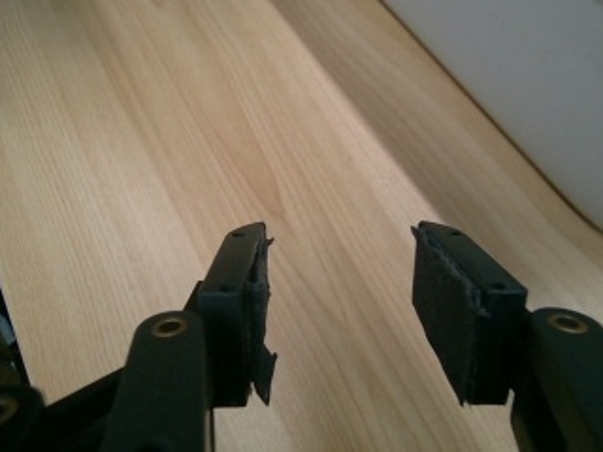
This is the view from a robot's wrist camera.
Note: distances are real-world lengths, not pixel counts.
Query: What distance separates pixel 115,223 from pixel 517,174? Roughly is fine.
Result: 0.17 metres.
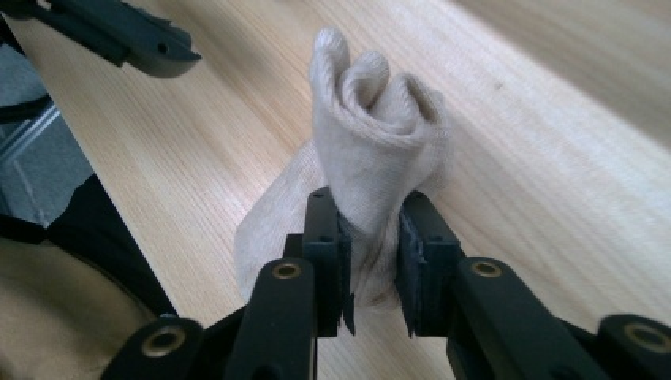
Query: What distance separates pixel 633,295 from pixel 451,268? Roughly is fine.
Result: 0.08 metres.
